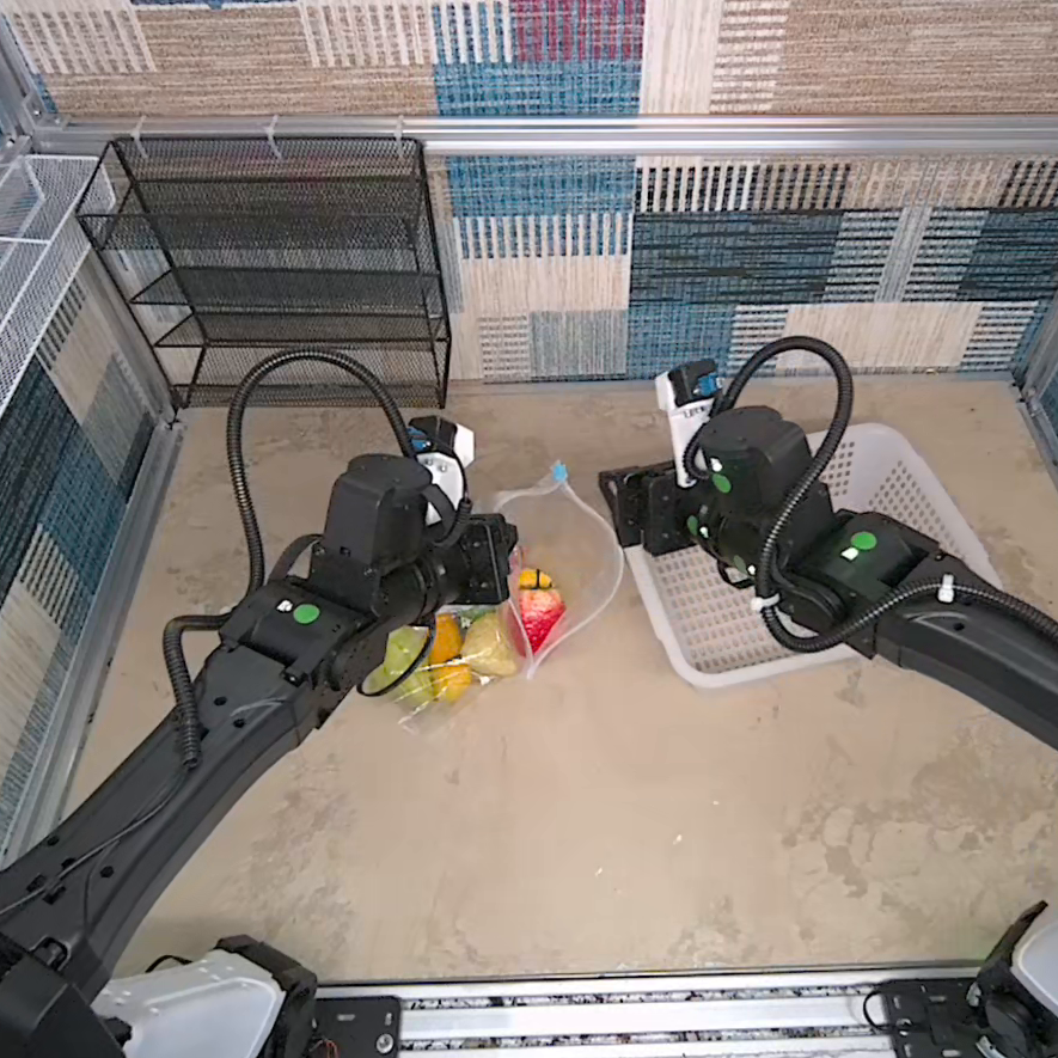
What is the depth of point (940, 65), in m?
0.929
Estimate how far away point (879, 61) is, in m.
0.924
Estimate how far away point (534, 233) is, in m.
1.090
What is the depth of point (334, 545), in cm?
58.4
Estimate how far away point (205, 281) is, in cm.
111.7
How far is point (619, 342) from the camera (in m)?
1.212
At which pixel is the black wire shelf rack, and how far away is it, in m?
(211, 245), 1.084 m
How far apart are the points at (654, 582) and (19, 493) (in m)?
0.665
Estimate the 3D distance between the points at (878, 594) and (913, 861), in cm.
43.8
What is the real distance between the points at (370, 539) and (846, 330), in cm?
84.3
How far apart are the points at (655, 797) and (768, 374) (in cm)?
62.7
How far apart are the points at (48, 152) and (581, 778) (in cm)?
84.6
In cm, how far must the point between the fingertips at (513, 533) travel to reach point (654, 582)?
19.9
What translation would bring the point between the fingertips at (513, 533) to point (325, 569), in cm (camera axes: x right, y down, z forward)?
-11.0, 1.0, -19.9
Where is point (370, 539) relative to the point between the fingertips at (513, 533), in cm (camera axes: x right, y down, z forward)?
-7.8, -1.0, -21.6
